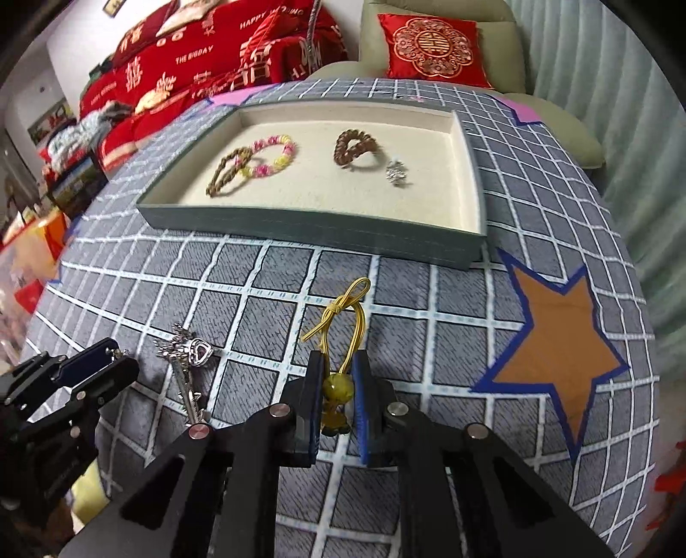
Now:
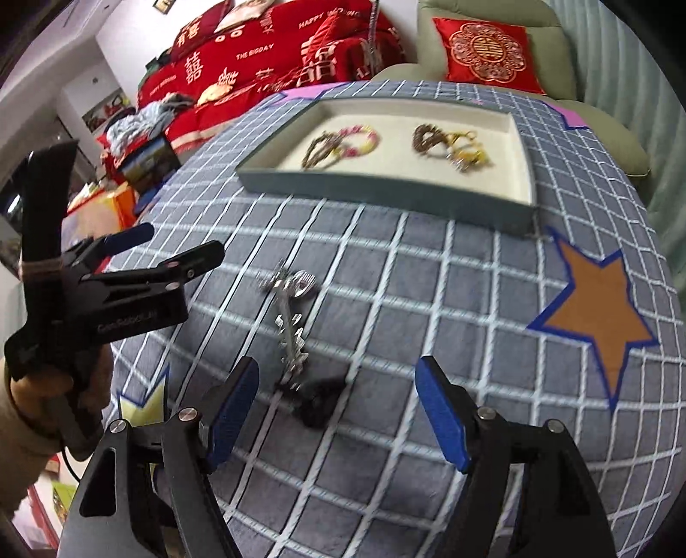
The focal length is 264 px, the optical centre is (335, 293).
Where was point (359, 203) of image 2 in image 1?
[265, 240]
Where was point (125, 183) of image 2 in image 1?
[56, 209]
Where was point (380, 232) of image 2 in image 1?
[287, 278]
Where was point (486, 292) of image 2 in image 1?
[420, 350]
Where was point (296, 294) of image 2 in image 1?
[195, 364]
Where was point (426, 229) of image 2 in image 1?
[343, 270]
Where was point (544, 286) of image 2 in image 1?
[494, 331]
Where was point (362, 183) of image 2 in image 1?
[264, 217]
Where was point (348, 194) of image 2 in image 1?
[252, 228]
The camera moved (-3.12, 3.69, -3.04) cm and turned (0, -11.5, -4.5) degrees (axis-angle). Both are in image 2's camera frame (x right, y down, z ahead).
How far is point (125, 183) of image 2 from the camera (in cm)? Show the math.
Same point in image 1: (56, 209)
Lens distortion: too large to triangulate
Depth by eye ≈ 54.3 cm
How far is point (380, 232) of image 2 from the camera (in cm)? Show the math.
Same point in image 1: (287, 278)
Lens distortion: small
With the camera's turn undone = (287, 278) rotated by (0, 11.5, 4.5) degrees = (342, 277)
Disparity in y = 277 − 232 = 45 px
Pixels from centre = 277 − 293 = -16 px
Depth = (focal length × move down − pixels from centre × move ahead) / disparity = (264 × 3.69 − (-16) × (-3.04)) / 45 = (974.16 − 48.64) / 45 = 925.52 / 45 = 20.6 cm
